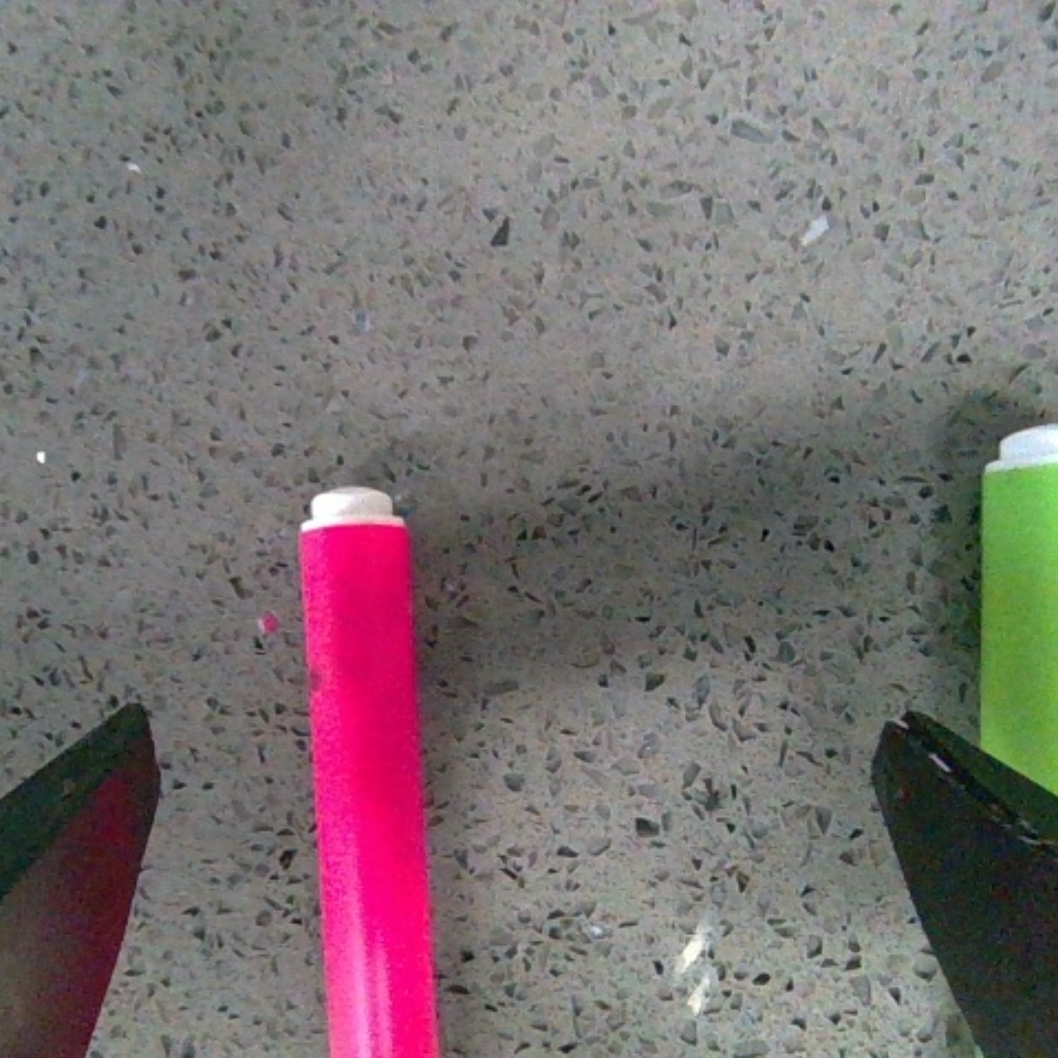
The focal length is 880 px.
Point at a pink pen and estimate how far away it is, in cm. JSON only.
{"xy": [355, 567], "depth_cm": 11.9}
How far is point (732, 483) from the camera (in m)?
0.123
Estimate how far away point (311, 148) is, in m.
0.138
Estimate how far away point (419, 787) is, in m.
0.121
